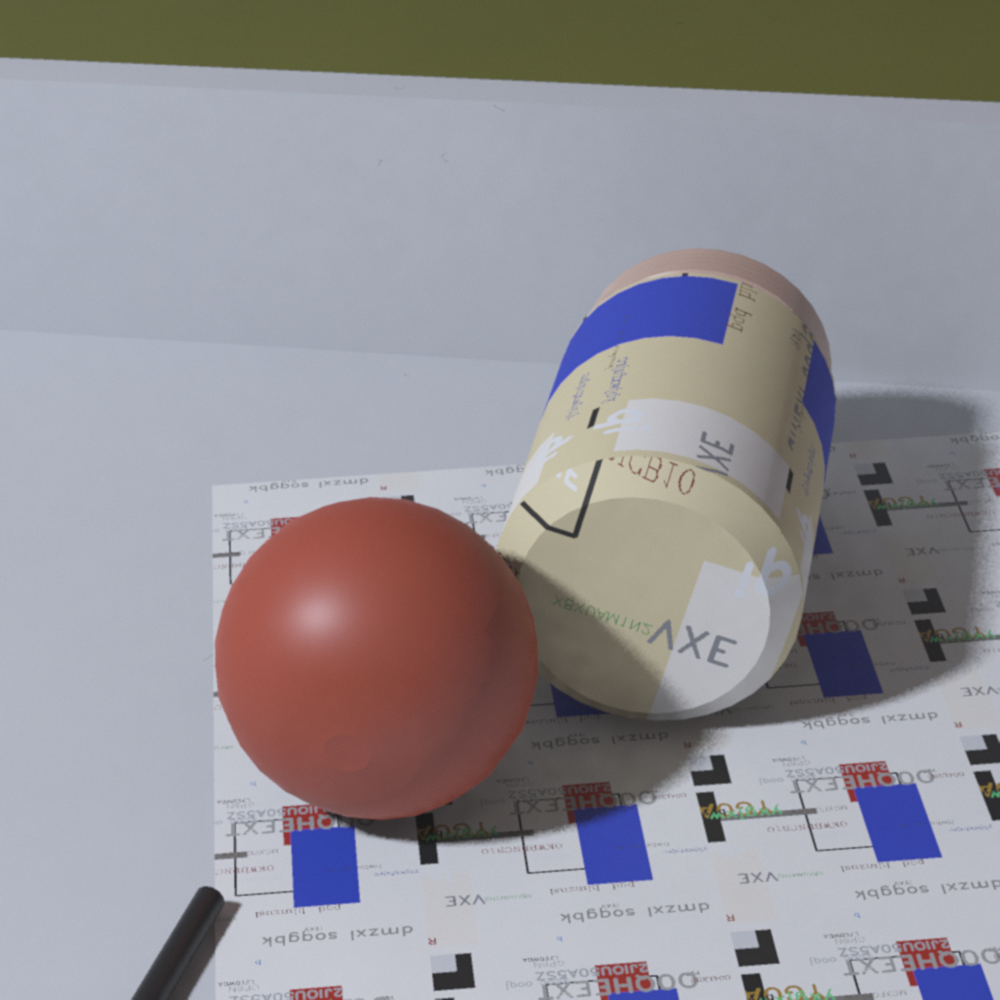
[request] Camera-to-pixel x=98, y=639 range?
1. 28.0 cm
2. 42.4 cm
3. 64.1 cm
4. 96.9 cm
[reply] 3. 64.1 cm
[request] between the jar located at x=676, y=488 and pixel x=904, y=287 which is further from camera
1. pixel x=904, y=287
2. the jar located at x=676, y=488
[reply] 1. pixel x=904, y=287
[request] How far would I have to move to get from pixel x=791, y=751 to the jar located at x=676, y=488 in a straight line?
1. 3.9 cm
2. 6.4 cm
3. 2.4 cm
[reply] 2. 6.4 cm
[request] So how far away from us is pixel x=420, y=375 in this picture?
1. 74.3 cm
2. 34.8 cm
[reply] 1. 74.3 cm
[request] What's the z-distance of pixel x=885, y=591 from the camera?
1. 210.4 cm
2. 142.1 cm
3. 96.0 cm
4. 64.8 cm
[reply] 4. 64.8 cm
[request] Is pixel x=257, y=200 more in the foreground than pixel x=530, y=606?
1. Yes
2. No
[reply] 2. No
